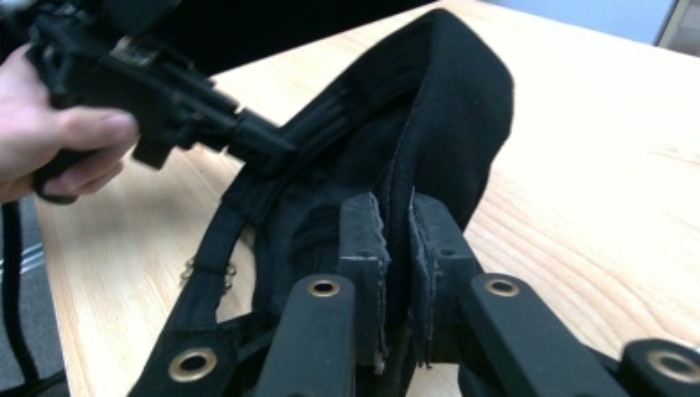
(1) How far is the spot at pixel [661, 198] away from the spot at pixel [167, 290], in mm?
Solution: 321 millimeters.
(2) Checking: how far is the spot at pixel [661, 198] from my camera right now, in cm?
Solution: 25.5 centimeters.
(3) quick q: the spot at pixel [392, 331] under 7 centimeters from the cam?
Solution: No.
